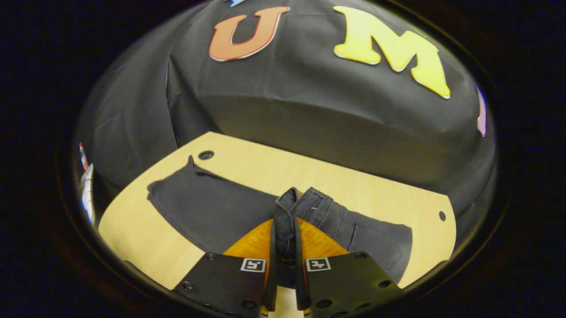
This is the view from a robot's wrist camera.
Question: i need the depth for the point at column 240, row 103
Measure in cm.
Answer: approx. 38.0 centimeters

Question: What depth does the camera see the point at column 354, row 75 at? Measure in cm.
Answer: approx. 24.2 centimeters

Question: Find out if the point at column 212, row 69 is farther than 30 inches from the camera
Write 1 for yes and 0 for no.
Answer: 0

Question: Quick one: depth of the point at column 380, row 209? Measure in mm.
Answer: approx. 279 millimeters

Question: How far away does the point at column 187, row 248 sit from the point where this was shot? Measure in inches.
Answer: approx. 6.4 inches

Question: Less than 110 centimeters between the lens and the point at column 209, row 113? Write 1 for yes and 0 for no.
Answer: 1

